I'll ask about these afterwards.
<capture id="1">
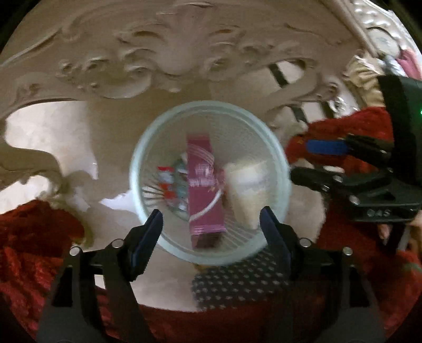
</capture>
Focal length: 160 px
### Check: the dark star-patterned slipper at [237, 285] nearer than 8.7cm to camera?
no

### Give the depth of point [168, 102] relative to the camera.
around 46.6cm

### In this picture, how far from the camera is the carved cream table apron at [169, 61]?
around 13.2cm

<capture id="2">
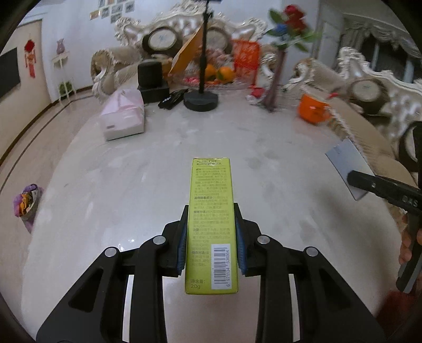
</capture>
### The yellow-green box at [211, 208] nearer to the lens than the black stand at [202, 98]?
yes

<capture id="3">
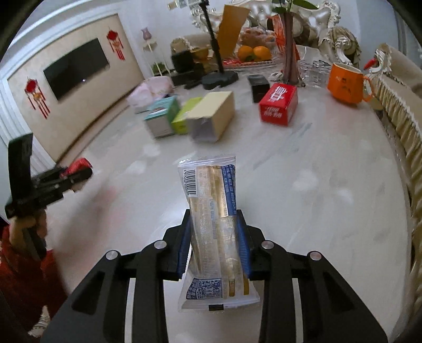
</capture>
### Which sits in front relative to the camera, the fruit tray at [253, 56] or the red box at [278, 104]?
the red box

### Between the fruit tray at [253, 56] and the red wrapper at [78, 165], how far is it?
around 60.1cm

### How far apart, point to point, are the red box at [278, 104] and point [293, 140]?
around 5.9cm

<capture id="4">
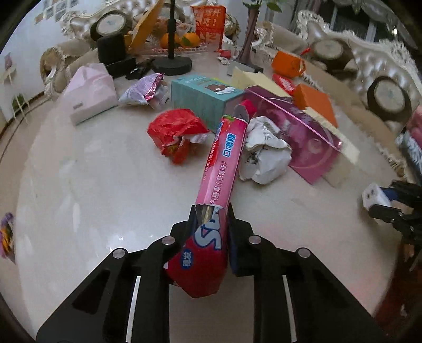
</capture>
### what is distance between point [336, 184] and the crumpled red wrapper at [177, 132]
around 19.4cm

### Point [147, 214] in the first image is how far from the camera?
around 19.2cm

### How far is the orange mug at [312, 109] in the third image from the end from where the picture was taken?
around 38.9cm

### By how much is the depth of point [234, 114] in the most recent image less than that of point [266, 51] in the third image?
28.8cm

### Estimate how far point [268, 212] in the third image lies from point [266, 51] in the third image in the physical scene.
around 54.9cm

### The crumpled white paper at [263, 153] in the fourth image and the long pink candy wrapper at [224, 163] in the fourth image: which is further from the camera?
the crumpled white paper

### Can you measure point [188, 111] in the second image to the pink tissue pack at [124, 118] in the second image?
around 17.1cm

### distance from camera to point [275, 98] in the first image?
around 40.8cm

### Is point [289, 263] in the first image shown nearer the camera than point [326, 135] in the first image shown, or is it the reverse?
point [289, 263] in the first image shown

